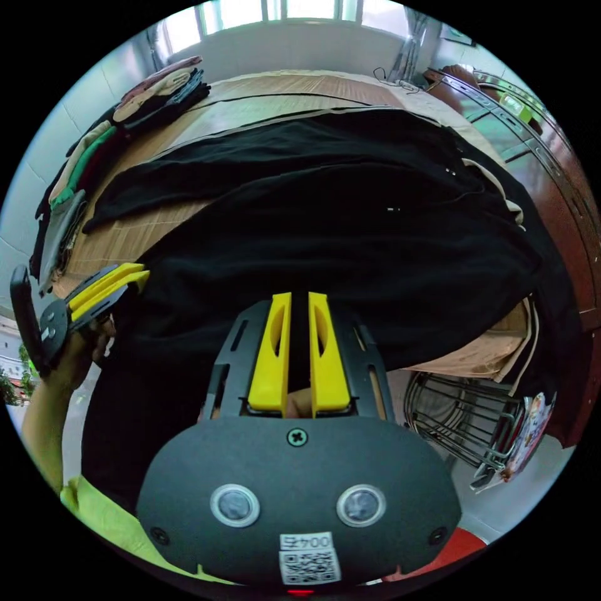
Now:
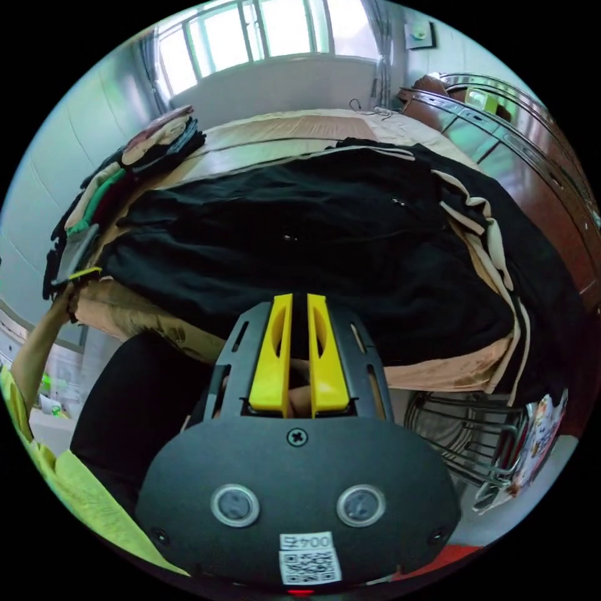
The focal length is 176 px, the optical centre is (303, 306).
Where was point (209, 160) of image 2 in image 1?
[215, 113]
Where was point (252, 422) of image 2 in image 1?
on the gripper
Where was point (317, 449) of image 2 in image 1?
on the gripper
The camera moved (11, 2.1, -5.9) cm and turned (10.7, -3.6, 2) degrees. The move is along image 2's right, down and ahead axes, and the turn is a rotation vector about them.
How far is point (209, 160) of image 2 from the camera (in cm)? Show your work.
Same point in image 1: (215, 113)
Lens distortion: too large to triangulate
Estimated depth ~ 67.3 cm
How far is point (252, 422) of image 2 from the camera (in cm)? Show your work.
Same point in image 1: it moves with the camera, so can't triangulate
Estimated depth ~ 5.0 cm
